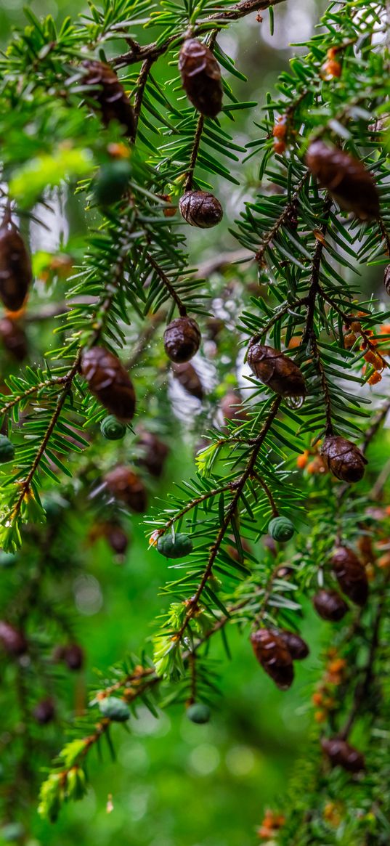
- Quick one: depth of the brown pine cone near (344, 179)?
- 18.9 cm.
- What's the spatial distance between the brown pine cone near (344, 179) and the thin brown twig near (230, 513)?
- 10.0 cm.
- How far is the spot at pixel (350, 578) located from the spot at pixel (5, 510)?
- 10.4 cm.
